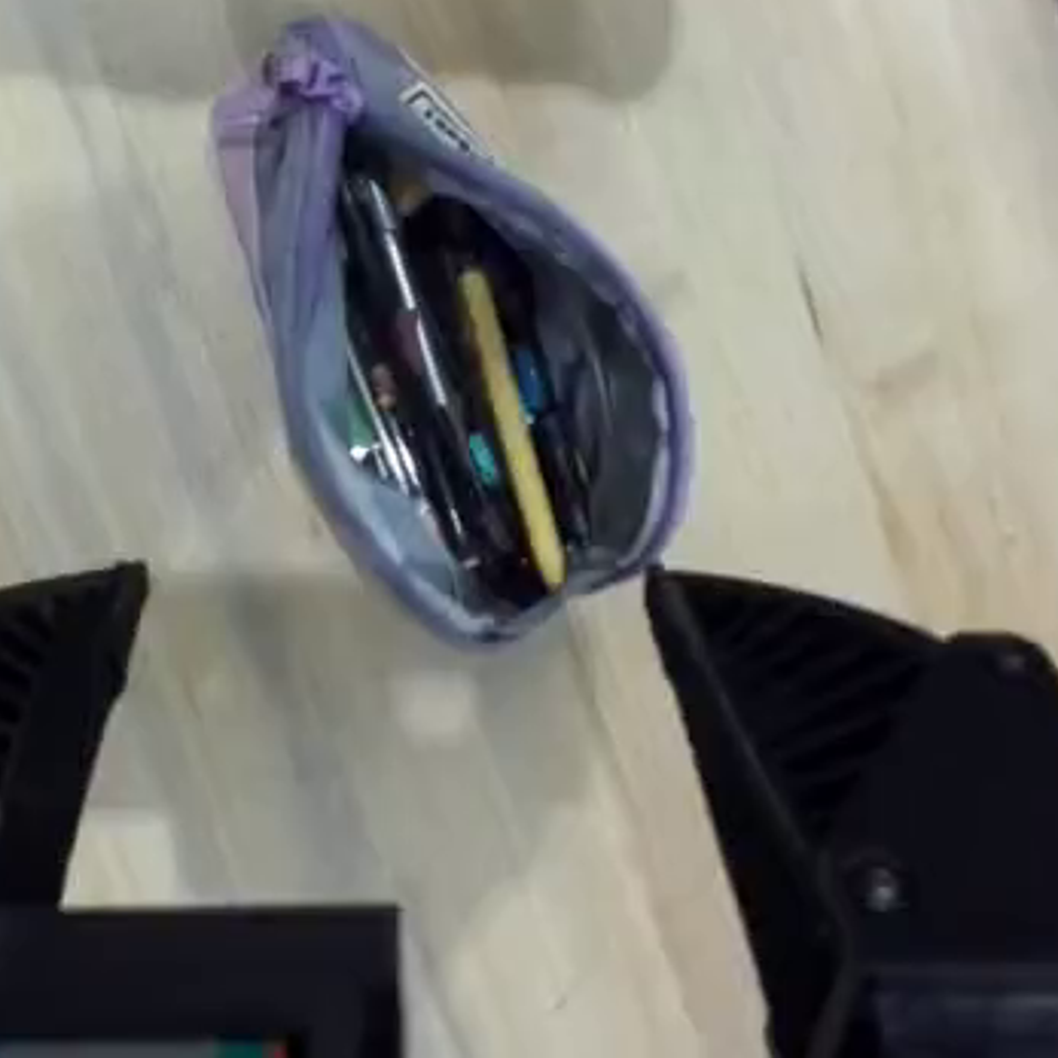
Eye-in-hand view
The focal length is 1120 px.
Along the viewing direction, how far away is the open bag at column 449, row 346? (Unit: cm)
Depth: 38cm.

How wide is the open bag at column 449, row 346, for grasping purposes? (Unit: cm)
Just about 10cm.

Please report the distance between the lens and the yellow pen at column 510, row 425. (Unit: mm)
Roughly 382mm.

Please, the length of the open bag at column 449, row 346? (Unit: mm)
About 210mm.

